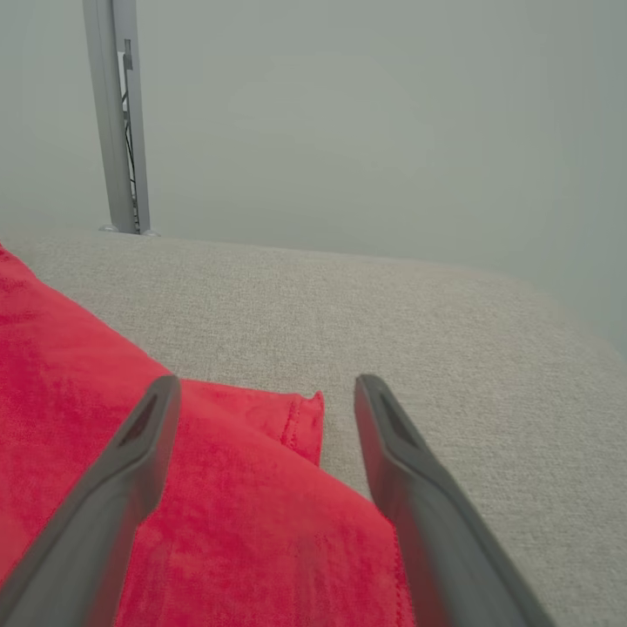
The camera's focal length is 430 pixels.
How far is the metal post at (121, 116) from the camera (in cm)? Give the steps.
True size: about 7.1 cm
Opposite edges: (96, 118), (142, 115)
Size in pixels = sqrt((142 - 96)^2 + (118 - 115)^2) = 46 px
Depth = focal length * true size / size in pixels = 430 * 7.1 / 46 = 66.4 cm
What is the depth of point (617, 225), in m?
0.660
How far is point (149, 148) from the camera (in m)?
0.643
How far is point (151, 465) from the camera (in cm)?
8.2
